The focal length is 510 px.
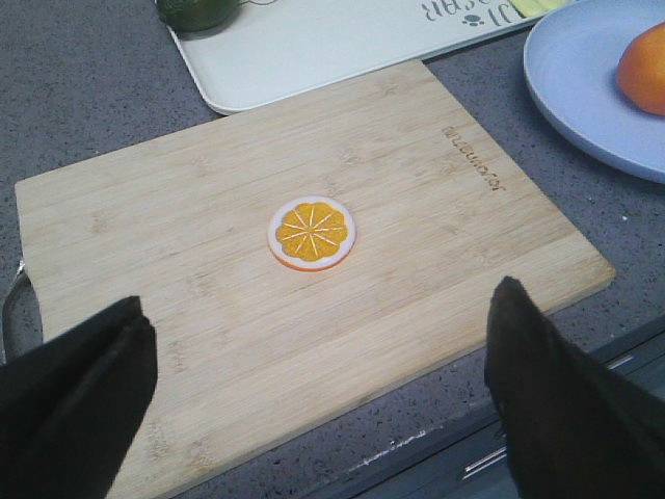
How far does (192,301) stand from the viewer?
306 millimetres

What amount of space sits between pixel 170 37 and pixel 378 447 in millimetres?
411

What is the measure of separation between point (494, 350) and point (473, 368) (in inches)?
7.99

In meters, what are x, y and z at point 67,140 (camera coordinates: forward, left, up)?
(0.408, 0.211, 0.068)

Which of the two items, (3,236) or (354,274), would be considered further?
(3,236)

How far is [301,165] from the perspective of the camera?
0.370 metres

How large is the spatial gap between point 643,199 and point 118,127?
40.1 cm

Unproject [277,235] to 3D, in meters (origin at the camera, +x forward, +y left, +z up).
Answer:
(0.329, 0.036, -0.006)

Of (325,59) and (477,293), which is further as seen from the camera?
(325,59)

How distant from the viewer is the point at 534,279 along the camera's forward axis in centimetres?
31.1

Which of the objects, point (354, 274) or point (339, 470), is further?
point (354, 274)

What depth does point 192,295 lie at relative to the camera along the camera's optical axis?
12.13 inches

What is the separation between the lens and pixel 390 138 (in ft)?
1.261

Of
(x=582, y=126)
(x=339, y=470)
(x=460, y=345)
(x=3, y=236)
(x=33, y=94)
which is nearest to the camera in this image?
(x=339, y=470)

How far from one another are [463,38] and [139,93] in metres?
0.289

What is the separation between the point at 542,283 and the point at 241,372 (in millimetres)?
185

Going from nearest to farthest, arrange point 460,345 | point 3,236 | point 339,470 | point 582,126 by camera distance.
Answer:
point 339,470
point 460,345
point 3,236
point 582,126

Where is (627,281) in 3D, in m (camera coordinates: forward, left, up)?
(0.321, -0.183, -0.034)

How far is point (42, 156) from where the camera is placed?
0.398 m

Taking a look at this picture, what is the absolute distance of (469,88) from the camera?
1.432 feet

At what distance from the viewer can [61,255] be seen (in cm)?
32.6

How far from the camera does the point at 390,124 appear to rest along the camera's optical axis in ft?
1.291

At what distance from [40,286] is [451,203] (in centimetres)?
26.7
